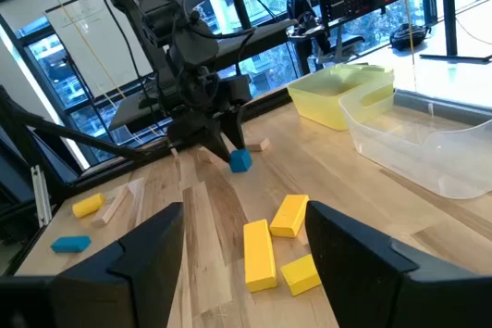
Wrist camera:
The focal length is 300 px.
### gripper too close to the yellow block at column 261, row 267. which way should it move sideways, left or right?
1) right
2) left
2

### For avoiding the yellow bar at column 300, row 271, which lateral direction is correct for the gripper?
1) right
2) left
2

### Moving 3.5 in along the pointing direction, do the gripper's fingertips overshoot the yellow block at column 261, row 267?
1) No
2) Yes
1

